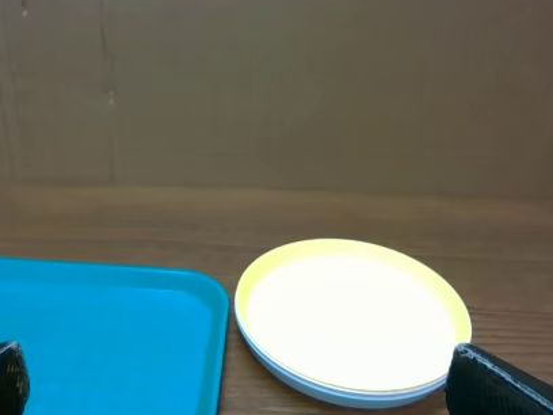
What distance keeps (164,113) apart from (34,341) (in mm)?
348

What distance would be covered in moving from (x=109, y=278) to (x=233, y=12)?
35.0 centimetres

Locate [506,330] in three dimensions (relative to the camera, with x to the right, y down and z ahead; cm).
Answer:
(19.1, 10.3, 38.6)

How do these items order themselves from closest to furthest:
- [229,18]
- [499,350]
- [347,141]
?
[499,350] → [229,18] → [347,141]

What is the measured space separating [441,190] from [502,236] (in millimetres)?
125

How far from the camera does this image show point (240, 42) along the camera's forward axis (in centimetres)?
55.0

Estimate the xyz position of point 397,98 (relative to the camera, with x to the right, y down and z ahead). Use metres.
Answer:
(0.155, -0.141, 0.585)

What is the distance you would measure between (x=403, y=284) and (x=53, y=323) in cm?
31.1

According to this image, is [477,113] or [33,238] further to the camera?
[477,113]

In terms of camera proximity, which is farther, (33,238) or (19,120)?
(19,120)

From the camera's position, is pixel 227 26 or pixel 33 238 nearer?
pixel 33 238

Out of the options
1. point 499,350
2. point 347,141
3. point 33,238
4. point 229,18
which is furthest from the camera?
point 347,141

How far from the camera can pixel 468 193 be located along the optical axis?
2.110ft

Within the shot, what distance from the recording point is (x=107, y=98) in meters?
0.57

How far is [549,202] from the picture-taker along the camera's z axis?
629 mm

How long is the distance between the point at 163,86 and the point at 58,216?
0.21 m

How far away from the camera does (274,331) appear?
357 mm

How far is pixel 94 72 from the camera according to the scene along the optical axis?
55.7cm

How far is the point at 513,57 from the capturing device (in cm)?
56.7

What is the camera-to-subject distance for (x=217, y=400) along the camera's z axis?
282mm

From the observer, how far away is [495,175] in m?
0.63

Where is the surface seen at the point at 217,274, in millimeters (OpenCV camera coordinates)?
(-59, 66, 431)

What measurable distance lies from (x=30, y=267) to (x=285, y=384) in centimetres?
26.1
